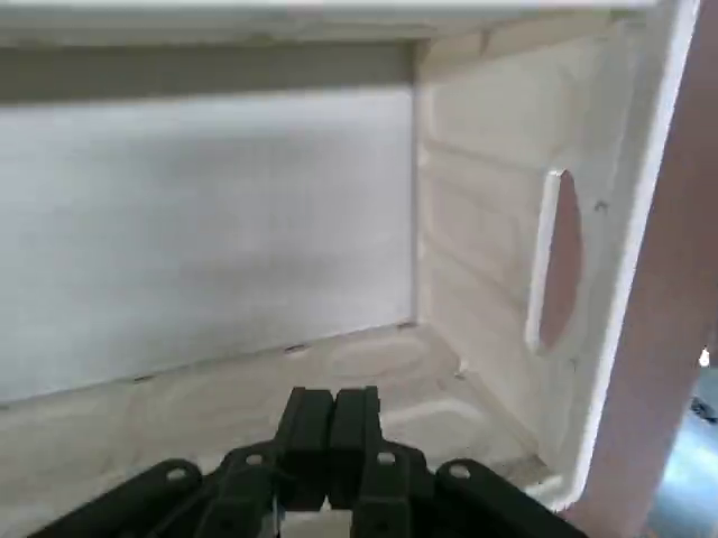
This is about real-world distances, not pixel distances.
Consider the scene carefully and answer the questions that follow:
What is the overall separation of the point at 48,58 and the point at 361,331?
299 millimetres

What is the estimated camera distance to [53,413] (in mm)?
323

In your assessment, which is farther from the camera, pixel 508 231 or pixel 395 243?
pixel 395 243

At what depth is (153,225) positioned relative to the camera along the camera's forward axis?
312 millimetres

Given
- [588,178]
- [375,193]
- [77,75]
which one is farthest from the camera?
[375,193]

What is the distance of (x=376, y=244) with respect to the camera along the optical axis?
374mm

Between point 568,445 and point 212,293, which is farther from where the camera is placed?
point 212,293

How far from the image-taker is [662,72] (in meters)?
0.164

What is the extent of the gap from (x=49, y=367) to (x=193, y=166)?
0.191 metres

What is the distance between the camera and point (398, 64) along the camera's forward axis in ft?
1.064

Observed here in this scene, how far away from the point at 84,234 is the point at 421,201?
0.838 feet

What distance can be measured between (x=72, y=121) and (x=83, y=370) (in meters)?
0.186

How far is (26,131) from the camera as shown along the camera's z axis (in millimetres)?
270

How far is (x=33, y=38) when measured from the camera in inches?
9.49

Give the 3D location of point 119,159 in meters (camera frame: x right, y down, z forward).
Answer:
(-0.164, -0.077, 0.290)

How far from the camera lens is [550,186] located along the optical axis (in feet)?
0.758

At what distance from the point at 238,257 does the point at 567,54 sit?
0.254 meters

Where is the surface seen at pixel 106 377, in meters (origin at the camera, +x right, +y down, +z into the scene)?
(-0.204, 0.083, 0.343)

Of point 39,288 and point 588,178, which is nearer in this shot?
point 588,178

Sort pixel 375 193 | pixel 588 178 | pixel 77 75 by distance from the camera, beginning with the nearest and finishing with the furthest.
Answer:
pixel 588 178 → pixel 77 75 → pixel 375 193

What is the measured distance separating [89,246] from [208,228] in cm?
8.1

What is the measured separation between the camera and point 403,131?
13.54 inches

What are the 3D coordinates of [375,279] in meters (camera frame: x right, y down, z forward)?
(0.011, 0.005, 0.386)
